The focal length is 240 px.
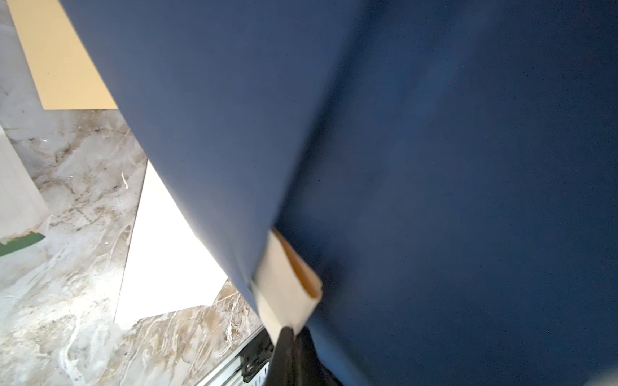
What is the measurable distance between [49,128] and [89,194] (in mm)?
61

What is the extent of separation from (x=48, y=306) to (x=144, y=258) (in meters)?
0.087

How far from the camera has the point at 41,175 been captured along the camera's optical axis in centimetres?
20.0

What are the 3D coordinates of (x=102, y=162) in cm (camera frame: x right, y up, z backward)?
(-21.0, 2.8, -23.6)

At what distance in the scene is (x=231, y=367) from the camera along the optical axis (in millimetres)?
417

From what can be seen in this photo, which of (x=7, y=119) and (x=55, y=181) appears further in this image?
(x=55, y=181)

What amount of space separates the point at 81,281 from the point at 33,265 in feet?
0.134

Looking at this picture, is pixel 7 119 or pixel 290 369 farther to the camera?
pixel 7 119

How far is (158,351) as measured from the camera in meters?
0.304

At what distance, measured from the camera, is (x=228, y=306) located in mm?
397

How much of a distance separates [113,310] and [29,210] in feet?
0.416

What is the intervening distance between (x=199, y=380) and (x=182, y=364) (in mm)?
50

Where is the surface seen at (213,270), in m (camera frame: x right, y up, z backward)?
(-0.147, -0.111, -0.361)

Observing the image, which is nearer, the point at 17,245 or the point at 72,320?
the point at 17,245

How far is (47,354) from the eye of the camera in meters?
0.212

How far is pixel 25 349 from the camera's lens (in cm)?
20.0

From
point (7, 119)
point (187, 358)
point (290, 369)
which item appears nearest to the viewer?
point (290, 369)

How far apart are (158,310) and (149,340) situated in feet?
0.119

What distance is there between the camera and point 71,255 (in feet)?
0.726

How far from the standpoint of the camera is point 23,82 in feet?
0.615

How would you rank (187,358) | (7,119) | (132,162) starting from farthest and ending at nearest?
(187,358), (132,162), (7,119)

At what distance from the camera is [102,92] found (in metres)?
0.230

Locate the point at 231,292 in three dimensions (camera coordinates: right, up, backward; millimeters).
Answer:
(-132, -159, -400)
